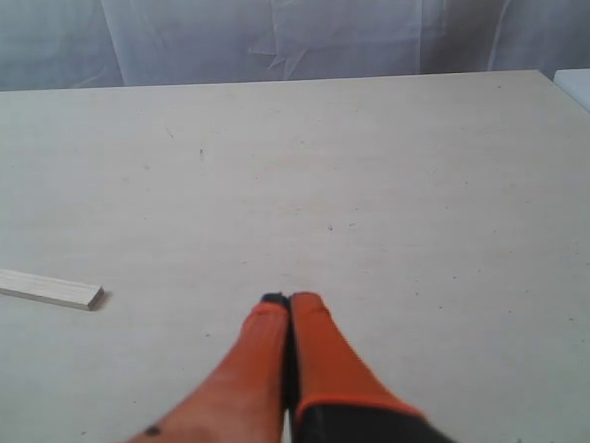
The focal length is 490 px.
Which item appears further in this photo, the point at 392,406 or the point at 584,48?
the point at 584,48

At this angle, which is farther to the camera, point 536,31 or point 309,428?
point 536,31

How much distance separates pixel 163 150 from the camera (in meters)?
0.52

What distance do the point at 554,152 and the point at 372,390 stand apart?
19.57 inches

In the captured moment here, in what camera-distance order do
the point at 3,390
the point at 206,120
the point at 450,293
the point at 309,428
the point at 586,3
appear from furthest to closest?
the point at 586,3 > the point at 206,120 > the point at 450,293 > the point at 3,390 > the point at 309,428

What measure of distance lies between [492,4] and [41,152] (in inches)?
25.26

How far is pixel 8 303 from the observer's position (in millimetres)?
359

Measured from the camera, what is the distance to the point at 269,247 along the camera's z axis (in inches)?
15.59

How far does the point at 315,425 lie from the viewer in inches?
2.67

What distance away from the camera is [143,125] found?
56.9cm

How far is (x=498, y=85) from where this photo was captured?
0.63m

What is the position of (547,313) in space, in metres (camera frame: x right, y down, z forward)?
(0.170, 0.062, 0.336)

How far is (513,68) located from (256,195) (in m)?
0.54

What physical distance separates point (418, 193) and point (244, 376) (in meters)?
0.39

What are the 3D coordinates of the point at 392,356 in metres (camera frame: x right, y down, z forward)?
(0.062, 0.085, 0.313)

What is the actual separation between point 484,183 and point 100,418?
36.7 centimetres

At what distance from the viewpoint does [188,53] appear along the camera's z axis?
753mm

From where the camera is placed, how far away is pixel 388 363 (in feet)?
1.02

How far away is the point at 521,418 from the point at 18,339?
0.32m

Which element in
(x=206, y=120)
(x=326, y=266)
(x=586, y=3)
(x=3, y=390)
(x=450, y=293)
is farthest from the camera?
(x=586, y=3)

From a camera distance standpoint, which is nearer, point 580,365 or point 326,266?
point 580,365

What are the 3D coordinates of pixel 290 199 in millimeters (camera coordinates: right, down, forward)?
(-5, -21, 448)

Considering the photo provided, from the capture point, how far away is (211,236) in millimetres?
409
